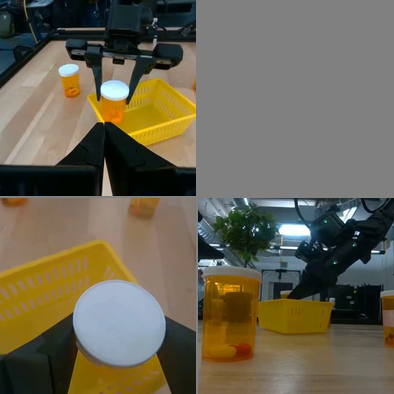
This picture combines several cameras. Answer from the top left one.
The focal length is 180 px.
Prompt: Check whether the point at x=73, y=86 lies at a greater depth than the point at x=40, y=11.
Response: No.

Prompt: Which is at less depth: the point at x=83, y=98 or the basket seen at x=175, y=111?
Response: The basket seen at x=175, y=111.

Prompt: dist the basket seen at x=175, y=111 to the point at x=24, y=130?
Response: Approximately 10.8 inches.

Prompt: Can you tell how far the point at x=17, y=92 is from the camera?
Response: Approximately 16.6 inches.

Prompt: what is distance of the point at x=55, y=144 to the camera
Response: Approximately 11.6 inches.

Prompt: For the point at x=24, y=130 and the point at x=3, y=19, which is farther from the camera?
Response: The point at x=3, y=19.

Prompt: Can you estimate how far the point at x=55, y=144 is from the point at x=3, y=19?
Response: Approximately 105.0 inches.

